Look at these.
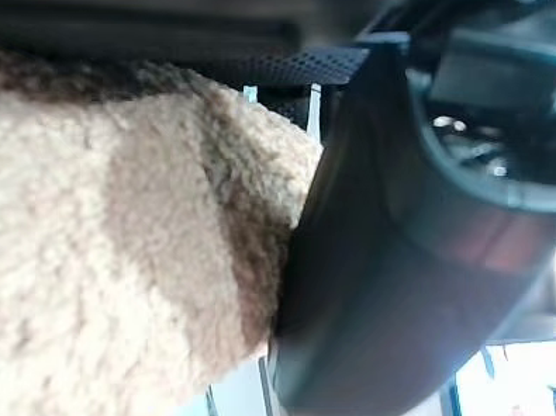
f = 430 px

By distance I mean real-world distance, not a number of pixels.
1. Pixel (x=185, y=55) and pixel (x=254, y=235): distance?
32 millimetres
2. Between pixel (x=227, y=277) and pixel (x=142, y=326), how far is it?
16 millimetres
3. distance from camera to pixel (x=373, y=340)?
64 millimetres
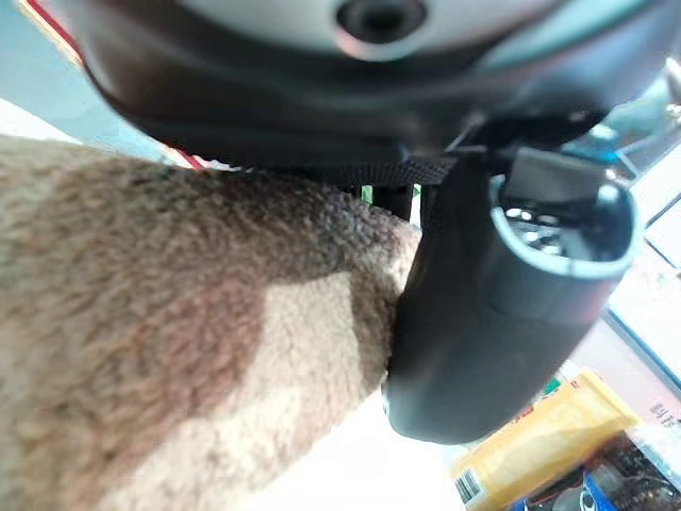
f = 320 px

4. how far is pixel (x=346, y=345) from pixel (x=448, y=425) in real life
28 millimetres
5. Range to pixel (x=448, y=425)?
71 millimetres
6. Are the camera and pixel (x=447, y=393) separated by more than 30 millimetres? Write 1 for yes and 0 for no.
1
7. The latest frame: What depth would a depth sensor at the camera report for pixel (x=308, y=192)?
79 millimetres
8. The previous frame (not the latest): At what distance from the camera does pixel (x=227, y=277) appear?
71 millimetres
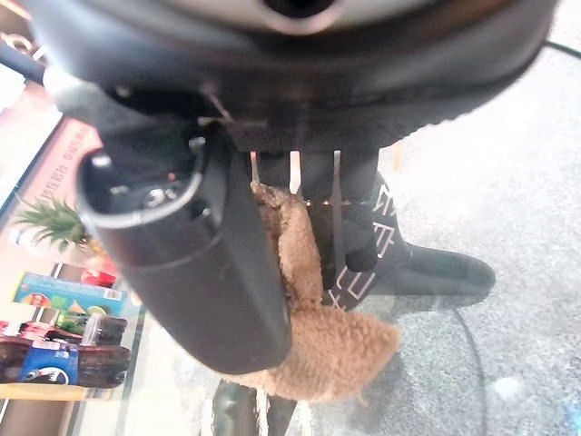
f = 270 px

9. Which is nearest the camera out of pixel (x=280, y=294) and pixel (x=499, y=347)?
pixel (x=280, y=294)
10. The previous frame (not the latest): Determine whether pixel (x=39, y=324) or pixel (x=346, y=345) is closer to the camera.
pixel (x=39, y=324)
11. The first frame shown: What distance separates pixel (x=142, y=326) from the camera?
60 millimetres
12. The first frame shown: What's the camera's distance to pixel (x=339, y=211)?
62 millimetres
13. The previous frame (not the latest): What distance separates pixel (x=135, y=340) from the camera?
47 millimetres
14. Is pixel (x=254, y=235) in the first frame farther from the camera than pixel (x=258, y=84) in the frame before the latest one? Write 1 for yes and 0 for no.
1
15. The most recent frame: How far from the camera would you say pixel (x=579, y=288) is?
344 millimetres
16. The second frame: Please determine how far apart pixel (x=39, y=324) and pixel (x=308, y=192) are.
54 millimetres
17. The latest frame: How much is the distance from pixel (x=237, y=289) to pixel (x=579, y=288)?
475 millimetres
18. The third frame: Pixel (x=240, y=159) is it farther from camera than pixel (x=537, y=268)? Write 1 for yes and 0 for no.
0
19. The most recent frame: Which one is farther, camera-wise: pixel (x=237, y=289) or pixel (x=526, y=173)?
pixel (x=526, y=173)
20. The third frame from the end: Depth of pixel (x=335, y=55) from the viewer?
69 millimetres
